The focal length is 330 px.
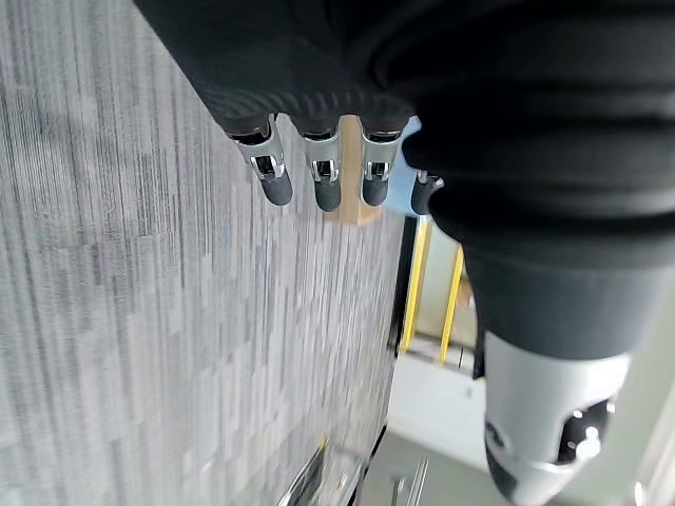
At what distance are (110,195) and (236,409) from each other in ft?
2.374

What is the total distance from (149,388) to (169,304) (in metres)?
0.179

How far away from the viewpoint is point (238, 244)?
2.687 feet

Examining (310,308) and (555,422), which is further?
(310,308)

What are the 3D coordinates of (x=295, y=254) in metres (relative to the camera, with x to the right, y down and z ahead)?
(-0.165, -0.053, 1.091)

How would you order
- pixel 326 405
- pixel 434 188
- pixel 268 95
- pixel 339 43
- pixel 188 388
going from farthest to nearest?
pixel 326 405 → pixel 188 388 → pixel 434 188 → pixel 268 95 → pixel 339 43

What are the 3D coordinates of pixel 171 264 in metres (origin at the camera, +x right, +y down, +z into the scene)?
(-0.340, -0.013, 0.645)

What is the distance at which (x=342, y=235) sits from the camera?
4.698ft

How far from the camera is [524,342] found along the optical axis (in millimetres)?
60

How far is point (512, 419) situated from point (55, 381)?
658 mm

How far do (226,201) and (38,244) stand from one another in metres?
0.355

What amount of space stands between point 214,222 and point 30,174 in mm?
334

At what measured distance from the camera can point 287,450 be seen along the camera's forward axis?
1.403 m

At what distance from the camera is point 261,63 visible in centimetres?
6.8

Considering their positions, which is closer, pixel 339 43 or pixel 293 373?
pixel 339 43

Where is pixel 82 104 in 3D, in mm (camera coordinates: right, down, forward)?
(-354, -223, 443)

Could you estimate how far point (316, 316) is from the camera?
1.355 m

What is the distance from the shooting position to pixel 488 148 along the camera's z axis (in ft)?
0.156

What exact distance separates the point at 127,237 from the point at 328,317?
3.340 ft

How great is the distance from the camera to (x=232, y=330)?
883 mm

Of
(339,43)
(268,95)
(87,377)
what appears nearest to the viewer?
(339,43)

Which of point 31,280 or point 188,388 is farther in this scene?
point 188,388

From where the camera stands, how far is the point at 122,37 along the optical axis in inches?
18.37
